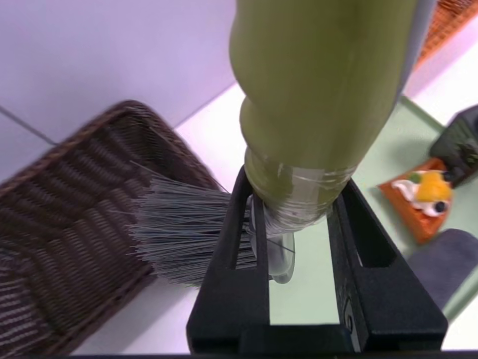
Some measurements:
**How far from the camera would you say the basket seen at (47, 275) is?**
about 41.7 cm

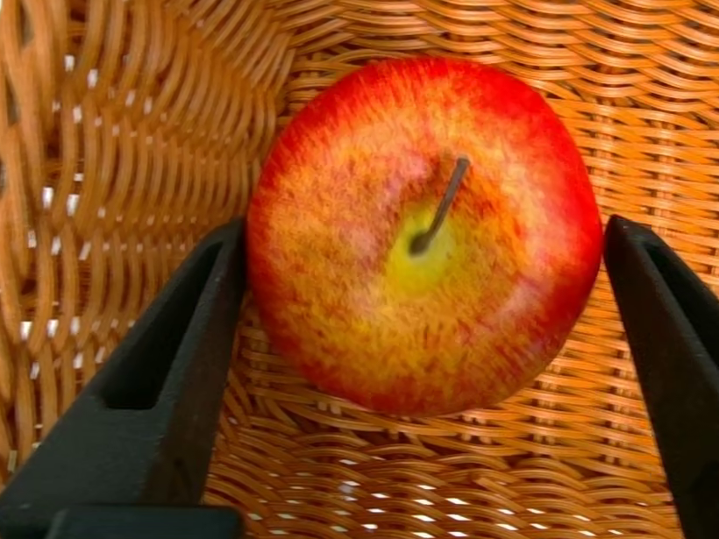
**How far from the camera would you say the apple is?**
about 10.9 cm

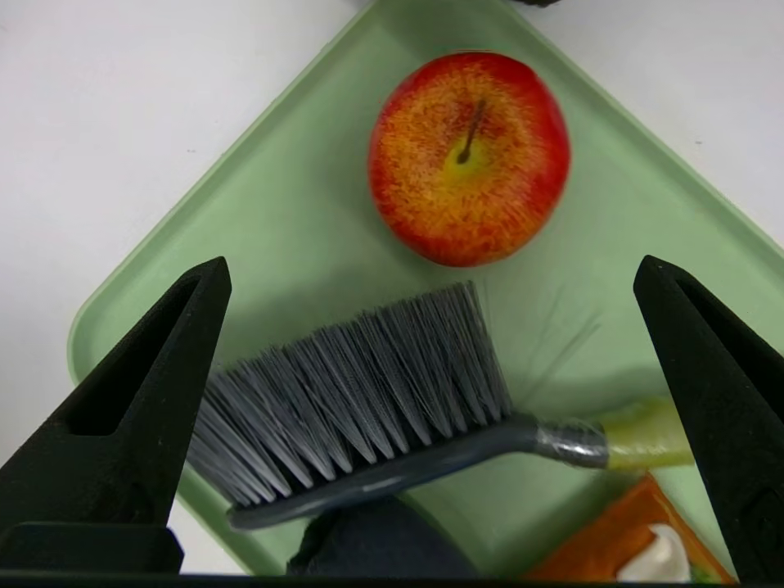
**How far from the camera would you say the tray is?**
about 25.8 cm

